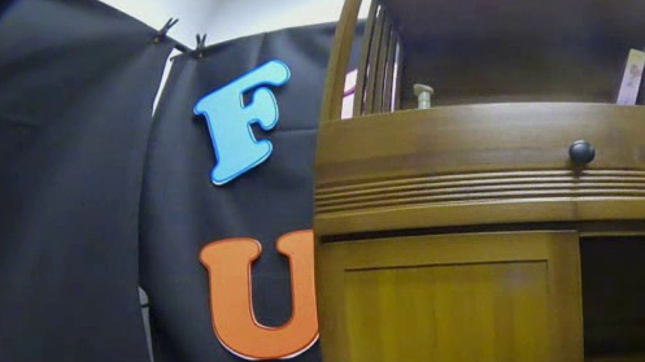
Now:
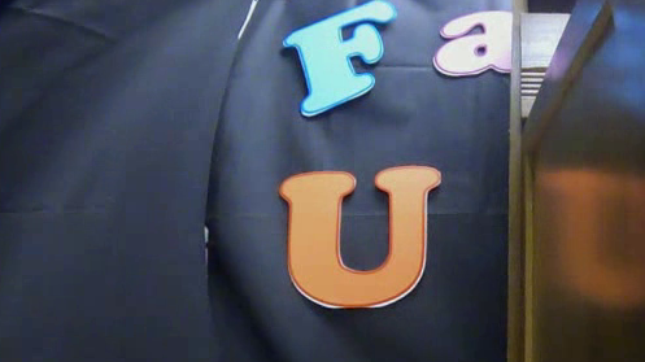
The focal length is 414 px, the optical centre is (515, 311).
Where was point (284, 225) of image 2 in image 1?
[206, 288]
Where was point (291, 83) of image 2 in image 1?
[202, 151]
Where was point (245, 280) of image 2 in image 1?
[181, 337]
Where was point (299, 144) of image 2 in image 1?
[212, 211]
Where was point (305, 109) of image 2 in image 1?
[215, 178]
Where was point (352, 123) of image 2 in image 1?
[255, 189]
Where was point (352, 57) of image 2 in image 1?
[252, 124]
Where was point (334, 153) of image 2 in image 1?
[241, 219]
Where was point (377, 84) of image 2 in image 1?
[274, 150]
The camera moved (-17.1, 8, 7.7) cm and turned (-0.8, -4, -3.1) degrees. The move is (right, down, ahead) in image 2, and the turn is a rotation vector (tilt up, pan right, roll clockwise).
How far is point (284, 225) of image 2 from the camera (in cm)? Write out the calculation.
Match in image 1: (206, 288)
Lens distortion: too large to triangulate
Estimated depth ≈ 66.5 cm
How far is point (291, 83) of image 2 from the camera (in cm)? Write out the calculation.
Match in image 1: (202, 151)
Lens distortion: too large to triangulate
Estimated depth ≈ 63.8 cm
